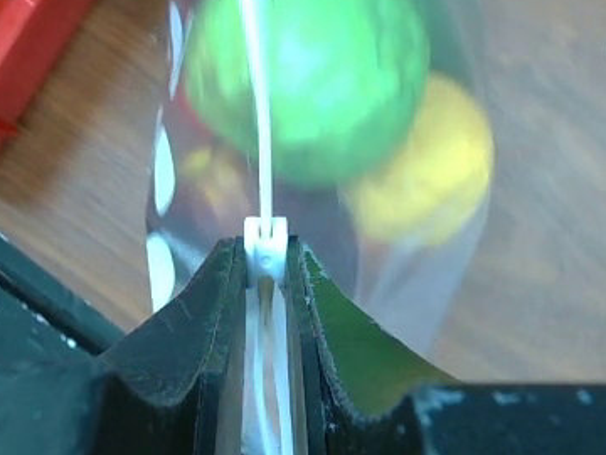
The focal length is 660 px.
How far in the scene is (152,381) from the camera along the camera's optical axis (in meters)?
0.074

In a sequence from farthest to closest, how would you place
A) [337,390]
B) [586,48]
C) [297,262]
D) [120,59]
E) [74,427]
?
[120,59] > [586,48] > [297,262] > [337,390] > [74,427]

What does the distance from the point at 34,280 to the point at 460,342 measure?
0.254 m

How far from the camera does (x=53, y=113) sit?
392 mm

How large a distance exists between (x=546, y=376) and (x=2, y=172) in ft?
1.105

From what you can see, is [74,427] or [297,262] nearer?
[74,427]

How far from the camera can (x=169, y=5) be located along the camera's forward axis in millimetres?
374

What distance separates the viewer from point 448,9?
356mm

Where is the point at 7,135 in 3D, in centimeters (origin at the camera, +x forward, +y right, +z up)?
(39.1, -18.0, 5.6)

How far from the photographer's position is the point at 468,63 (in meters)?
0.358

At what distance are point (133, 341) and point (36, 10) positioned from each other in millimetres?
276

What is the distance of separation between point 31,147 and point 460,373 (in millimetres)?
284

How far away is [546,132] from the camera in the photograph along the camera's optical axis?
35.6 centimetres

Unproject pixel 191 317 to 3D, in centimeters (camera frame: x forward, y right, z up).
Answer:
(9.9, -1.7, -1.3)

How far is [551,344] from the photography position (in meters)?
0.364

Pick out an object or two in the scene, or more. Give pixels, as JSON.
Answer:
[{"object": "green fruit", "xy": [310, 63]}]

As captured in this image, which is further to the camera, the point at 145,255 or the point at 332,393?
the point at 145,255

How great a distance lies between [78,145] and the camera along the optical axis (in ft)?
1.285
